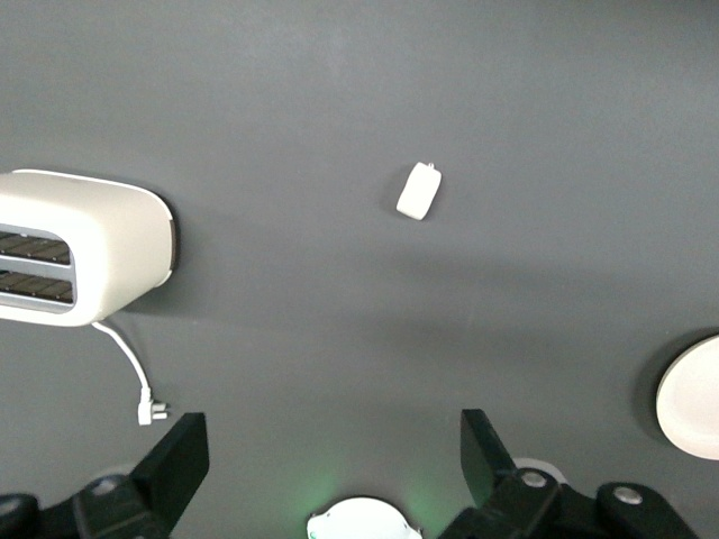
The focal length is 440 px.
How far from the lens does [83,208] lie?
43.6 cm

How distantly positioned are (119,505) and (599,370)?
634 millimetres

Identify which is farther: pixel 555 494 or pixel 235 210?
pixel 235 210

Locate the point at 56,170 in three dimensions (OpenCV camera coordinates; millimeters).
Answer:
(-399, -136, 562)

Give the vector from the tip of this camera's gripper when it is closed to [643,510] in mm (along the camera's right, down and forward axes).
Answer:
(70, -12, -72)

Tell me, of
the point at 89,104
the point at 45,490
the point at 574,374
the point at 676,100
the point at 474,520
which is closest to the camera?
the point at 474,520

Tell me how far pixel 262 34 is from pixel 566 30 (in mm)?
340

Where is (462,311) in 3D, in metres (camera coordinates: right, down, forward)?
(0.133, 0.050, 0.585)

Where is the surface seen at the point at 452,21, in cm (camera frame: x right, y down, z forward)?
(9.9, -28.0, 48.0)

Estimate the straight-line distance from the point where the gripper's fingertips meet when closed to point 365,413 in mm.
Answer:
503

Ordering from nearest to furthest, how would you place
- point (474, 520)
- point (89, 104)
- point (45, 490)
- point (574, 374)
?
point (474, 520), point (89, 104), point (574, 374), point (45, 490)

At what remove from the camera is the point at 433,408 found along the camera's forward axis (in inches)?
25.00

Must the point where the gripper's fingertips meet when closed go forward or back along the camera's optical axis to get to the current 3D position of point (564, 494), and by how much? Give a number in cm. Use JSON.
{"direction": "back", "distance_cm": 6.1}

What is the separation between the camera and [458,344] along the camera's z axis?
0.600 metres

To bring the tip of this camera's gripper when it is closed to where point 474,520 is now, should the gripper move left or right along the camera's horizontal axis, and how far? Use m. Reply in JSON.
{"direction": "right", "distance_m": 0.032}

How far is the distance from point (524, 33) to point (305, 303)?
1.374ft

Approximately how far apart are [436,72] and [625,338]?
42.5 cm

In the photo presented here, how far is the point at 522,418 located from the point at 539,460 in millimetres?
82

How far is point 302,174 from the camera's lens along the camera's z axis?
543 mm

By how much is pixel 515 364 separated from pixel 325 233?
0.318m

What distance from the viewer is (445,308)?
0.585 m

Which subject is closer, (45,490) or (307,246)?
(307,246)

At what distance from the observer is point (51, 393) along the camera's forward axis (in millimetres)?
674

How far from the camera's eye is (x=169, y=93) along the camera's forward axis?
1.717ft

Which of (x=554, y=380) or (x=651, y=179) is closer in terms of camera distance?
(x=651, y=179)

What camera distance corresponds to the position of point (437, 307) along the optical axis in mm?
586

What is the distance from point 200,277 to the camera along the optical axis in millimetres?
596
